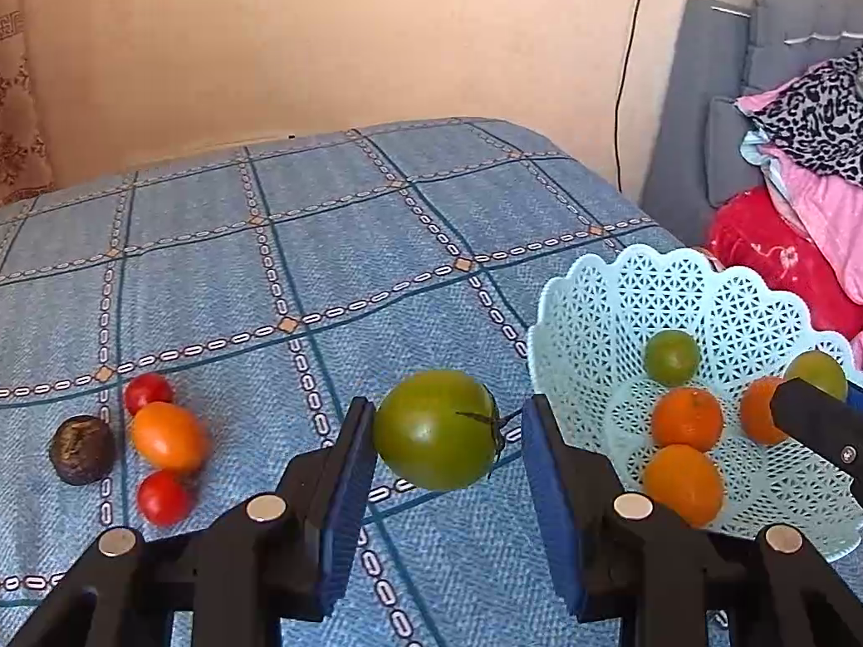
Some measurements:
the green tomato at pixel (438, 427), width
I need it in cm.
2.9 centimeters
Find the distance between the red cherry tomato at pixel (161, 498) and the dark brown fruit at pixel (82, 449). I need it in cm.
5.7 centimeters
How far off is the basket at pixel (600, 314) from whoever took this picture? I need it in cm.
29.2 centimeters
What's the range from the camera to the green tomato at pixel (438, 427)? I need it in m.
0.107 meters
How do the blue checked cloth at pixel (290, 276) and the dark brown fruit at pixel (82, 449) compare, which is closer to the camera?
the dark brown fruit
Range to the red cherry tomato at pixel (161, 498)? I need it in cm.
19.2 centimeters
